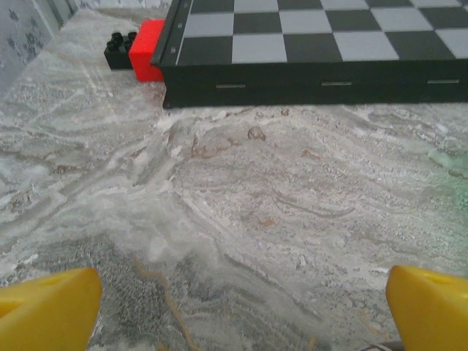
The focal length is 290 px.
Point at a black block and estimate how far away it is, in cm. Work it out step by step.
Location: (118, 52)
Edge pixels: (116, 69), (121, 34)
Size in the image = √((121 - 116)² + (69 - 34)²) = 35 px
Actual size ≈ 3.4 cm
Distance from the camera = focal length · actual size / size in the image = 290 · 3.4 / 35 = 28.2 cm
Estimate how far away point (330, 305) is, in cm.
14.4
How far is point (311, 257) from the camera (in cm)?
15.9
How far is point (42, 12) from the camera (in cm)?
37.7
